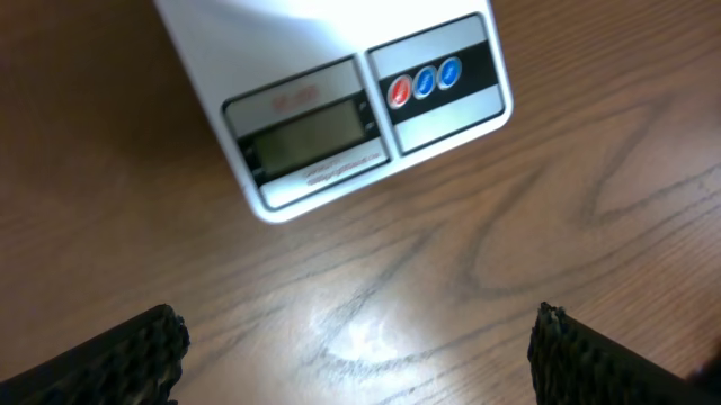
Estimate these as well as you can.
**What about the scale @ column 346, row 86, within 20 centimeters of the jaw tips?**
yes

